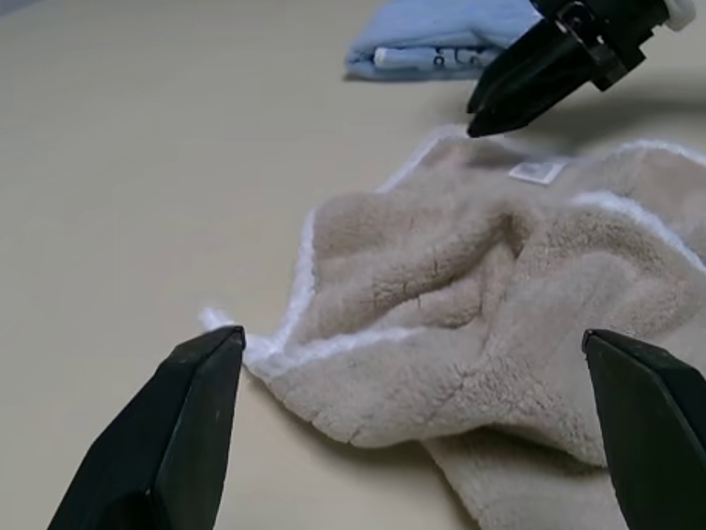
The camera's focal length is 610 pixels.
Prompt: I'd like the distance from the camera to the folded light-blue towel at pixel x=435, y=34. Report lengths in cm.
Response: 50.1

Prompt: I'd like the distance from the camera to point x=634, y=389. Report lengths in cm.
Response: 10.0

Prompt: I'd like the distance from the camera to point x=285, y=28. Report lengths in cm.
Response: 71.0

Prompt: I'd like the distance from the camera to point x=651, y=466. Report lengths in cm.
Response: 9.1

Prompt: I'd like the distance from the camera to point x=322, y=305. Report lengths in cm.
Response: 27.7

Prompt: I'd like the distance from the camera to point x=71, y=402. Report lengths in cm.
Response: 26.7

